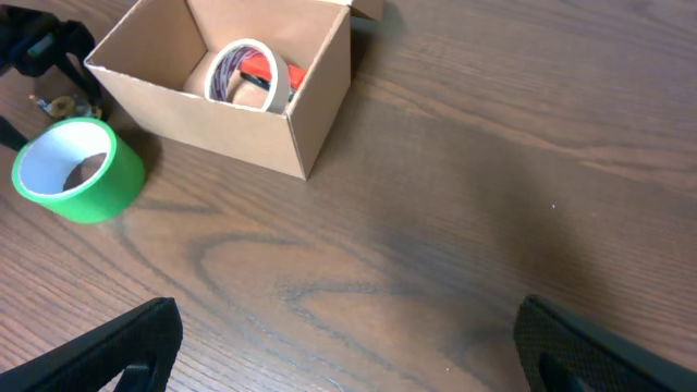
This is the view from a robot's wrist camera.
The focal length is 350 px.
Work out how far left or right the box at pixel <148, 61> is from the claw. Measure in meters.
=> Left by 0.20 m
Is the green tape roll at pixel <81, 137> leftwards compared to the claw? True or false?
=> True
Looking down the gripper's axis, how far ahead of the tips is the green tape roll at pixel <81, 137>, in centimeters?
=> 26 cm
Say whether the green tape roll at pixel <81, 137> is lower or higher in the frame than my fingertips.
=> Higher
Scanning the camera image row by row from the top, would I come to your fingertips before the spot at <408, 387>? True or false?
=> True
